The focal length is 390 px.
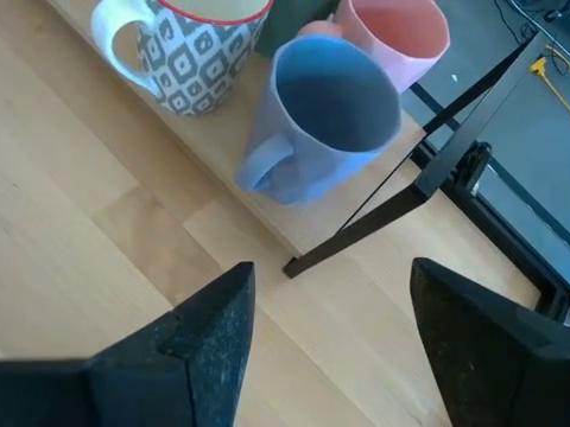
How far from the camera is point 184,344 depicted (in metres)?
0.062

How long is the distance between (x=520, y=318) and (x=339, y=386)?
0.268 metres

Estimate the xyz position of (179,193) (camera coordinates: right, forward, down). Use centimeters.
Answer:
(-8.7, 32.6, -1.6)

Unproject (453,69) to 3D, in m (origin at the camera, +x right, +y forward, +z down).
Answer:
(0.782, 1.768, -0.670)

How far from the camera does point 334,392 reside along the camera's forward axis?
0.305 meters

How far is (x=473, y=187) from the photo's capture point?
41.1cm

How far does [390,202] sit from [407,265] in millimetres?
203

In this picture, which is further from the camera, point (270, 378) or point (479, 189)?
point (479, 189)

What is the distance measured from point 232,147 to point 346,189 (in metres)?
0.101

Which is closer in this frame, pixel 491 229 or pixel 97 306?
pixel 97 306

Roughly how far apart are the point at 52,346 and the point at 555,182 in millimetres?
2010

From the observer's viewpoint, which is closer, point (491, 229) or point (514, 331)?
point (514, 331)

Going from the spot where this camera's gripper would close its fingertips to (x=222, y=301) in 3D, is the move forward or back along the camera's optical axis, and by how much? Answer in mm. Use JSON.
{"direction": "back", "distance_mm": 31}

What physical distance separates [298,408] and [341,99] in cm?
23.2

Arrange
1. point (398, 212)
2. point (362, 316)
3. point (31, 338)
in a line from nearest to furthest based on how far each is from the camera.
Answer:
point (398, 212) < point (31, 338) < point (362, 316)

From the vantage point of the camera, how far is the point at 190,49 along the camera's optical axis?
0.735 ft

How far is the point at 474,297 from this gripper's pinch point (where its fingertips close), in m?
0.039

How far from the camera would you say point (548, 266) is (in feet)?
1.355

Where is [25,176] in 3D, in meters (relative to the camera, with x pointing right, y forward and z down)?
(-0.192, 0.293, -0.028)

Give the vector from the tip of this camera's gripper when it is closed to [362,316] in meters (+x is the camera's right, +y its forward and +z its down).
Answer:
(0.054, 0.229, 0.071)

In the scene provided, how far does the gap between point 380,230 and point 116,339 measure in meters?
0.245

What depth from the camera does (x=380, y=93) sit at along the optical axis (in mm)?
253

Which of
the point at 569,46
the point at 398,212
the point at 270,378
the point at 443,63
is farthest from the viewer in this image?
the point at 569,46

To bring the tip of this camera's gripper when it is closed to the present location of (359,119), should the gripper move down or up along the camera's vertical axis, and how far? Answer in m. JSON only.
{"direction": "up", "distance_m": 0.084}

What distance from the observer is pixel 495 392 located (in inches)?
2.68

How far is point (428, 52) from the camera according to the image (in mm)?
294

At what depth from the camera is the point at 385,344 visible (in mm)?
334
